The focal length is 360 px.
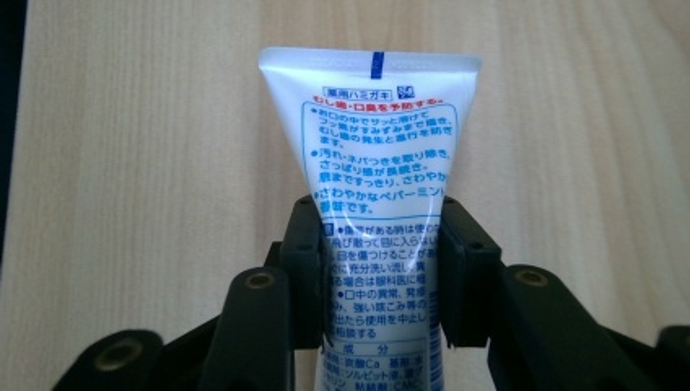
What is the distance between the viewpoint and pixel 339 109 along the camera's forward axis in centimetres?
8.0

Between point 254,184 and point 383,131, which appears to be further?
point 254,184

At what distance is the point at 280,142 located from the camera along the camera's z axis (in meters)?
0.126

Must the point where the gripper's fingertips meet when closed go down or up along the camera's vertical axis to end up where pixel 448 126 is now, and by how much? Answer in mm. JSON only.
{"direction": "up", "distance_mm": 22}

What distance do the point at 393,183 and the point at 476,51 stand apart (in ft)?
0.276

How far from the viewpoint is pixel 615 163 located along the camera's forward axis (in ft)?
0.432

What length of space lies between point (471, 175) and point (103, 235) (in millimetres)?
130

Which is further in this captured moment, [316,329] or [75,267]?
[75,267]

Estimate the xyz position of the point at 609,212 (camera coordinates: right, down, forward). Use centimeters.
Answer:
(9.8, 0.6, 12.9)

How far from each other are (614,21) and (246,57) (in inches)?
5.65

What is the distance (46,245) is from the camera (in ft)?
0.386

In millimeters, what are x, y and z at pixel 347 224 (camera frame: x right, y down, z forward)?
(1, 7, 81)

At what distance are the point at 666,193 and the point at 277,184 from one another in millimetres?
144

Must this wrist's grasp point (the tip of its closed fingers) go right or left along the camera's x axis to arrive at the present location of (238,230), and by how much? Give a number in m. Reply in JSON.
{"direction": "left", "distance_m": 0.045}

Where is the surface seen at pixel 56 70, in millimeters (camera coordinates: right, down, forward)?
(-102, -44, 124)

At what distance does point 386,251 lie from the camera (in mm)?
80

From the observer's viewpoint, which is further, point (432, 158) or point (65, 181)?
point (65, 181)

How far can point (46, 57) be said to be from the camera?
0.409 feet

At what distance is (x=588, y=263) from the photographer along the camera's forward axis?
12.7cm

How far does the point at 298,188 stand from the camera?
0.124 meters

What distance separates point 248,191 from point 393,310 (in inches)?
2.67

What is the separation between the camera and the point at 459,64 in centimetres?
8.0

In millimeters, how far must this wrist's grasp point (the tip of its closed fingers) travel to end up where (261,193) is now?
40

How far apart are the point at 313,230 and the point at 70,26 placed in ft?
0.405

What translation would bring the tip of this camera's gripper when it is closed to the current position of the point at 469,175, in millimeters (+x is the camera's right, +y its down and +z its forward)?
(36, -14, 16)
